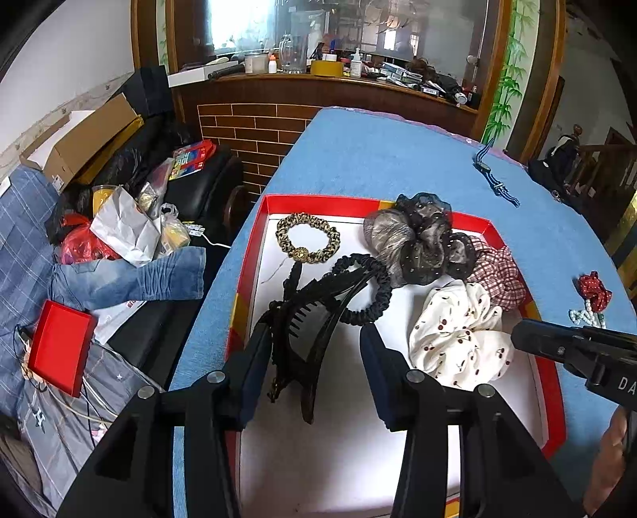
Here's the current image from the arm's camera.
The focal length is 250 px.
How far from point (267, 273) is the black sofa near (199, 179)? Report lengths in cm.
Roughly 72.8 cm in a straight line.
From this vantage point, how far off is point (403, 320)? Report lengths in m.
About 0.178 m.
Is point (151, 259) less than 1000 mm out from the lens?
yes
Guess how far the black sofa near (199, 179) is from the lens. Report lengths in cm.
Depth: 74.4 cm.
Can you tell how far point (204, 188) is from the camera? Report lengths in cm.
Approximately 74.8 cm.
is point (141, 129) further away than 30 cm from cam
yes
